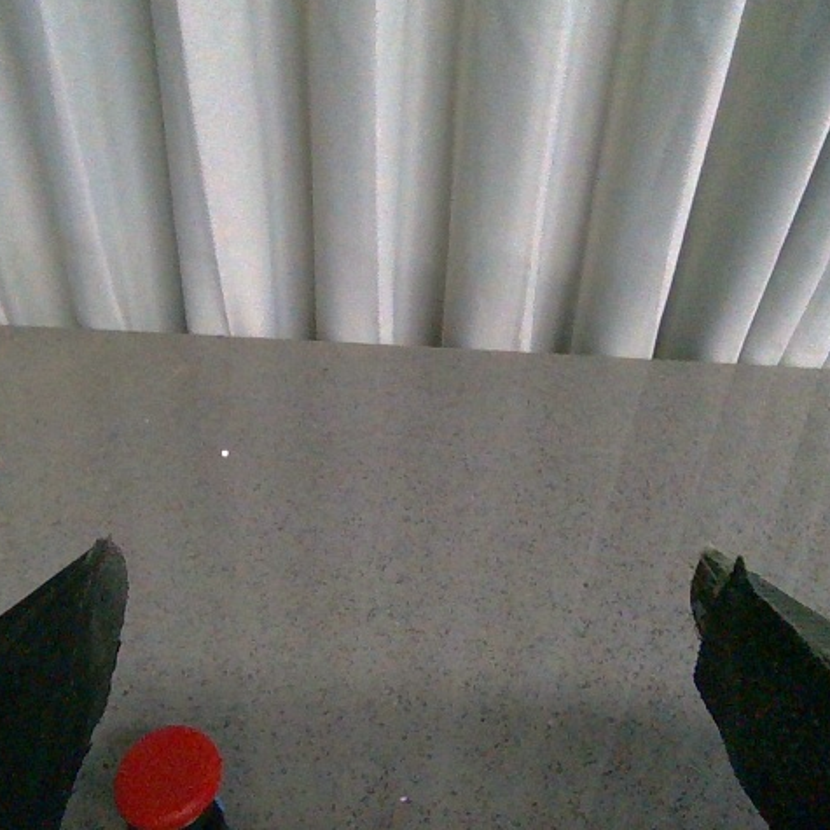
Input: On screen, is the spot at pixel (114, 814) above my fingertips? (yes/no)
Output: no
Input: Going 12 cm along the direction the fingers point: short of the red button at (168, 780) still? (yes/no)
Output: no
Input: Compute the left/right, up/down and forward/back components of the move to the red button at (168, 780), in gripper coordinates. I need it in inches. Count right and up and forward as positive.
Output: (-2.7, -6.2, 2.7)
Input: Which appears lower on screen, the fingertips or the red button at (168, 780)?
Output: the red button at (168, 780)
